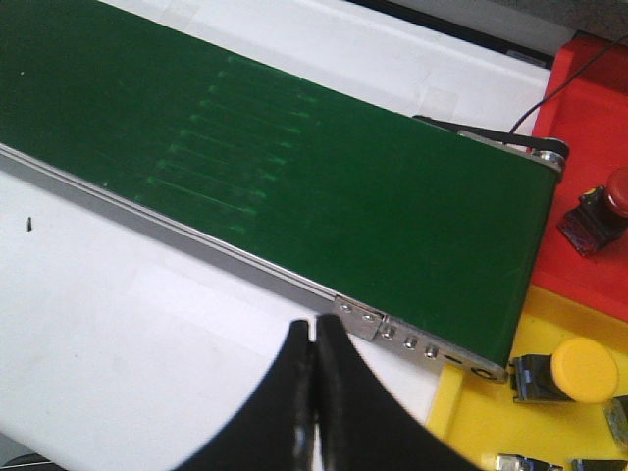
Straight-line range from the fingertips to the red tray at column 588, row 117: 434 mm.
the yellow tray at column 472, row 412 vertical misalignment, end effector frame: Down 172 mm.
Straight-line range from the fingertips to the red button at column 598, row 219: 318 mm.
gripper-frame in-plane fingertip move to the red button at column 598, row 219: Right 209 mm and down 50 mm.
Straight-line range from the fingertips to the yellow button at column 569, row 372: 222 mm.
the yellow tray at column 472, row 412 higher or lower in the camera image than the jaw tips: Lower.
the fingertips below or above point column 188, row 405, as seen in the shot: Above.
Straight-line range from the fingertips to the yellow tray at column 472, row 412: 267 mm.
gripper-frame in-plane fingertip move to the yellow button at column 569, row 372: Right 146 mm and down 106 mm.
